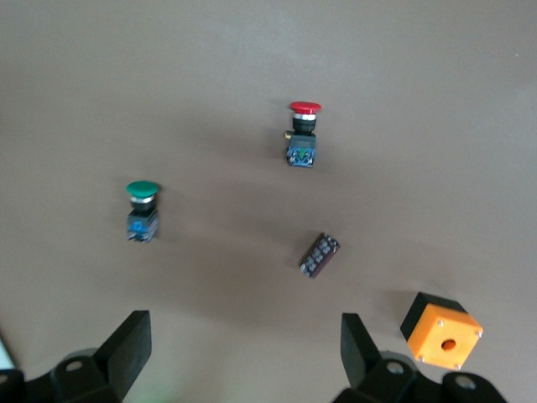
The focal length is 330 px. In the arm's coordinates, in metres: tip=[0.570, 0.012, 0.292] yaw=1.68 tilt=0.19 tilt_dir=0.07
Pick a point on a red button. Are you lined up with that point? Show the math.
Red button: at (304, 108)
Where the gripper would land: (261, 180)
Error right in the picture ~ 0.054 m
Error up in the picture ~ 0.097 m
Picture right, in the arm's axes = (cos(yaw), sin(yaw)) = (cos(1.68), sin(1.68)) = (-0.109, 0.994)
Picture up, in the arm's axes = (-sin(yaw), cos(yaw)) = (-0.994, -0.109)
Move = error right * picture right + error up * picture up = 0.054 * (-0.109, 0.994) + 0.097 * (-0.994, -0.109) = (-0.102, 0.043) m
Target = tip + move = (0.570, 0.012) + (-0.102, 0.043) = (0.468, 0.055) m
Length of the move = sqrt((-0.102)**2 + 0.043**2) = 0.111 m
Lined up (within 0.02 m)? 0.111 >= 0.02, so no
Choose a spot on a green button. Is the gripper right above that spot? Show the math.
Green button: at (140, 189)
Where the gripper would land: (261, 180)
Error right in the picture ~ -0.158 m
Error up in the picture ~ -0.002 m
Picture right, in the arm's axes = (cos(yaw), sin(yaw)) = (cos(1.68), sin(1.68)) = (-0.109, 0.994)
Picture up, in the arm's axes = (-sin(yaw), cos(yaw)) = (-0.994, -0.109)
Move = error right * picture right + error up * picture up = -0.158 * (-0.109, 0.994) + (-0.002) * (-0.994, -0.109) = (0.019, -0.157) m
Target = tip + move = (0.570, 0.012) + (0.019, -0.157) = (0.589, -0.145) m
Length of the move = sqrt(0.019**2 + (-0.157)**2) = 0.158 m
Lined up (within 0.02 m)? 0.158 >= 0.02, so no
